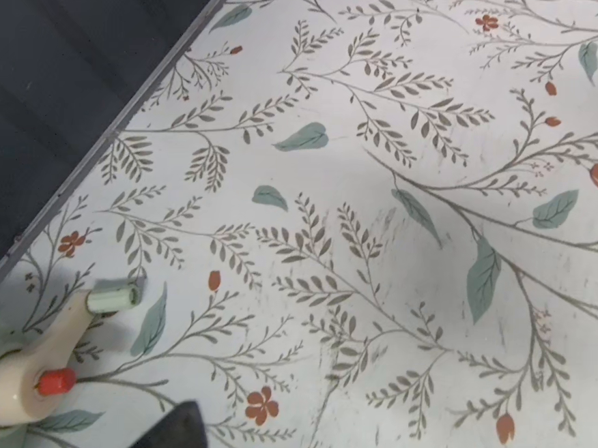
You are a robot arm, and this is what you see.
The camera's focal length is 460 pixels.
depth reading for point (x=183, y=333)	0.254m.
point (x=460, y=189) depth	0.239m.
lens-to-point (x=420, y=112) distance	0.266m.
depth order point (x=455, y=71) vs point (x=522, y=298) - farther	Point (x=455, y=71).
viewer distance to point (x=390, y=152)	0.261m.
camera-to-point (x=127, y=393) distance	0.251m.
